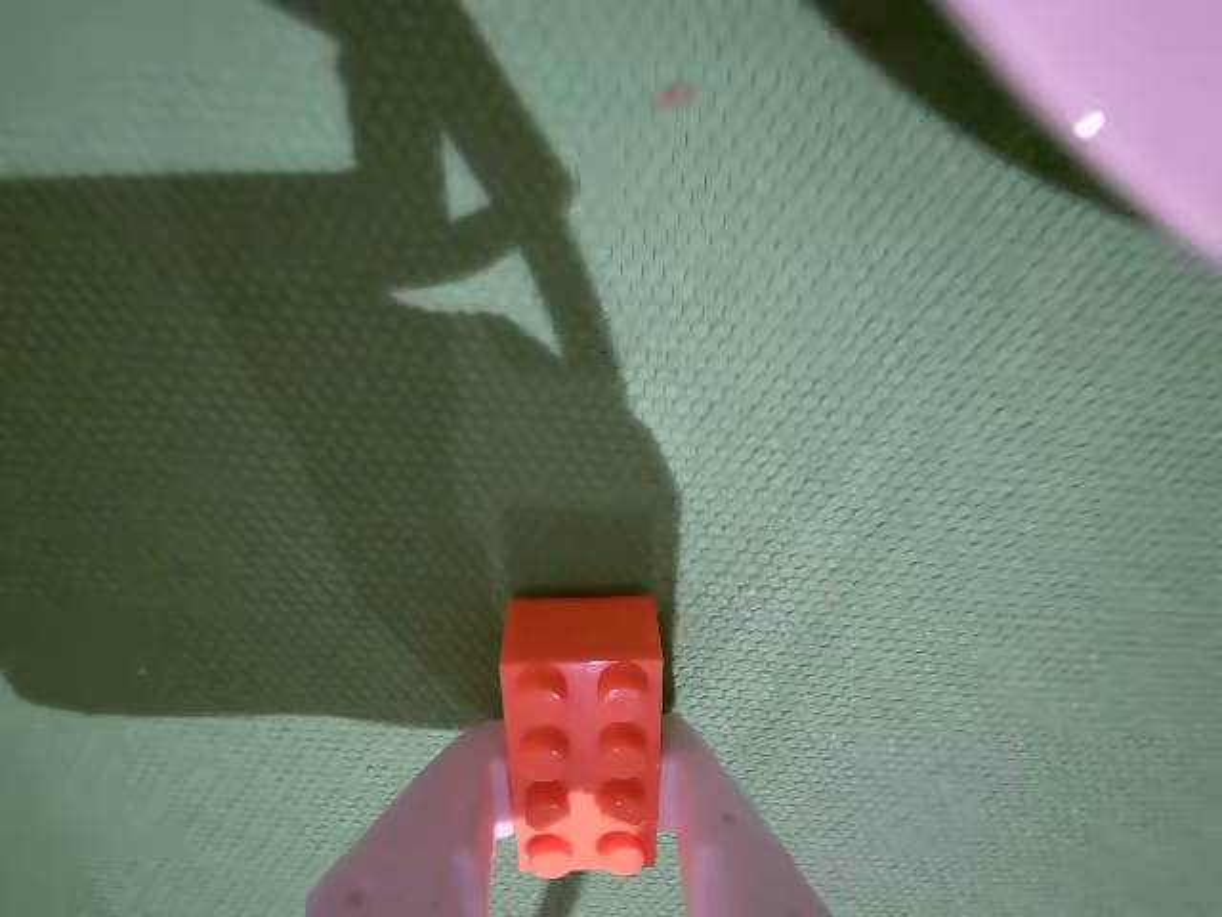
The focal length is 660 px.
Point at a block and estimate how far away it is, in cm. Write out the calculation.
Pixel: (579, 658)
Endpoints: (506, 739), (659, 735)
Size in the image = sqrt((659 - 506)^2 + (739 - 735)^2) = 153 px
True size ≈ 1.6 cm
Distance from the camera = focal length * true size / size in the image = 660 * 1.6 / 153 = 6.9 cm
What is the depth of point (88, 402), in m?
0.06
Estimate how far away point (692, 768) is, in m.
0.07
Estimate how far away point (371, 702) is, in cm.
7.9
